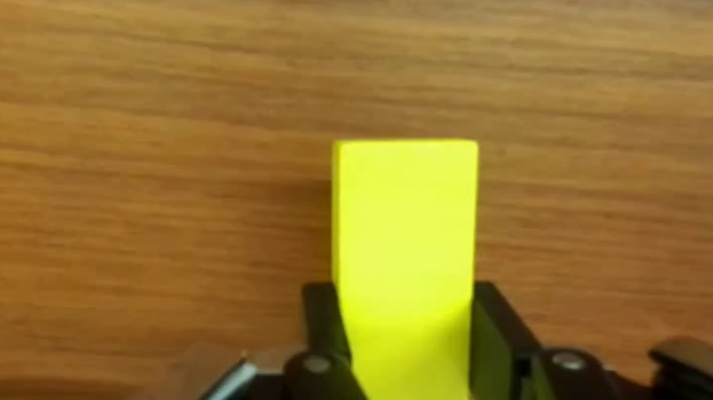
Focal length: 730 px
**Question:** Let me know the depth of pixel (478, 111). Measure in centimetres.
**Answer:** 21 cm

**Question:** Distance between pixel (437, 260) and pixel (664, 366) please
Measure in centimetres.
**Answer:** 5 cm

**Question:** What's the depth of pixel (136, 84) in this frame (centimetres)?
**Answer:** 19 cm

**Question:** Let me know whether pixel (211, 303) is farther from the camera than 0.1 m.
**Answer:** yes

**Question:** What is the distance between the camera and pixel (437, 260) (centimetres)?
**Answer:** 16 cm

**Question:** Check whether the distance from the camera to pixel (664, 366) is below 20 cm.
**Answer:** yes

